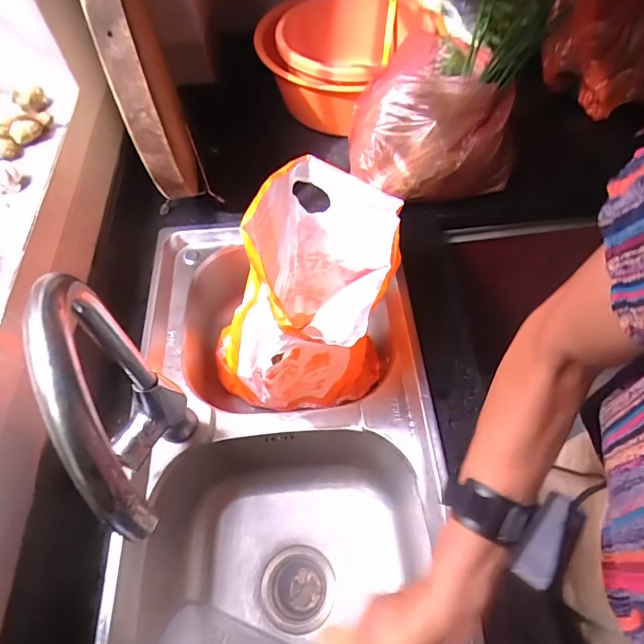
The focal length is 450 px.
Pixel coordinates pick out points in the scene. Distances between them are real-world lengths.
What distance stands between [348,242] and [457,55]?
363 mm

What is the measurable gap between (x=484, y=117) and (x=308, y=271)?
14.32 inches

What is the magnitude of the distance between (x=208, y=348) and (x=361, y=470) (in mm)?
356

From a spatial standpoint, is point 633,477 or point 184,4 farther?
point 184,4

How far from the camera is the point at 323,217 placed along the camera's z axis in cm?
68.2

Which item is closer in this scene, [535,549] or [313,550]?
[535,549]

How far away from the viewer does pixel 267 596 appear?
26.39 inches

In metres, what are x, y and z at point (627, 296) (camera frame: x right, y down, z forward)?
(0.180, -0.015, 0.268)

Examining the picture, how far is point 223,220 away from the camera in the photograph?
813 mm

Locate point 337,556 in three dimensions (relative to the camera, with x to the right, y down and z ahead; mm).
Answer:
(23, 359, 694)

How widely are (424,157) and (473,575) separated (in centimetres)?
59.6

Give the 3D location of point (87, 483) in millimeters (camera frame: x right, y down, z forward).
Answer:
(-129, 89, 250)

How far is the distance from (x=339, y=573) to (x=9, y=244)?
0.63 metres

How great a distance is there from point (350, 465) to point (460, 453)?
0.19 m

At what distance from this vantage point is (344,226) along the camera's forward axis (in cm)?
69.4

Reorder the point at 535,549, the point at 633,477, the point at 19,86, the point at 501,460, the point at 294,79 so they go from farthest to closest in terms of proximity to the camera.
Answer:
the point at 294,79, the point at 19,86, the point at 501,460, the point at 535,549, the point at 633,477

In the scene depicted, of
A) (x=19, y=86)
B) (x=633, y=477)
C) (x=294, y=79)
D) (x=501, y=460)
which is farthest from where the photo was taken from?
(x=294, y=79)

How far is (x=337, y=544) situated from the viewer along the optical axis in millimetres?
699

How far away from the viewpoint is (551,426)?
36.5 cm

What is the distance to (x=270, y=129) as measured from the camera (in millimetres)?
1023

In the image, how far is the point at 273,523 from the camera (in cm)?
71.0

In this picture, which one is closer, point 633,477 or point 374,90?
point 633,477

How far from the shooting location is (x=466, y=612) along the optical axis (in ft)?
1.15
